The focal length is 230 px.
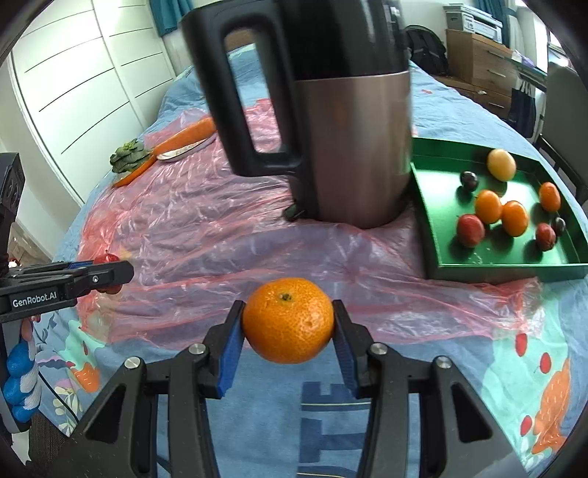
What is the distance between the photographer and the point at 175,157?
1.475 feet

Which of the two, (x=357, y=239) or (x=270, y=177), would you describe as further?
(x=270, y=177)

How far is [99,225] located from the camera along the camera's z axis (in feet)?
1.194

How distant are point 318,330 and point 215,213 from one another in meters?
0.238

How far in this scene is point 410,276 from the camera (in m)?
0.174

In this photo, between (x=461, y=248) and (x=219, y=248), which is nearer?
(x=461, y=248)

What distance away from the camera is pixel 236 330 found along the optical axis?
0.098 meters

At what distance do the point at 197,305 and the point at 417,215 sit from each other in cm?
24.7

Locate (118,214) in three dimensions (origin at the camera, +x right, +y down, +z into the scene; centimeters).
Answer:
(-34.4, -6.6, 36.6)

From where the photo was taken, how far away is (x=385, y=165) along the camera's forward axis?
179 mm

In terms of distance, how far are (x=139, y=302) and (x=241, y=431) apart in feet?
0.619

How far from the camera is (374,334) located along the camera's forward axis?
0.153 meters

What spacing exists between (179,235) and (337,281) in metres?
0.217

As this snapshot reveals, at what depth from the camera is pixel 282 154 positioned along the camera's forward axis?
18.6 cm

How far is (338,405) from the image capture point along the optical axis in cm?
13.2

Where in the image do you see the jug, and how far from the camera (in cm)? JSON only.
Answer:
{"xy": [353, 147], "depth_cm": 16.6}

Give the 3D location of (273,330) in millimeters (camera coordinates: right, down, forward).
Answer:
(-6, 36, 93)

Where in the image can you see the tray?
[437, 235]
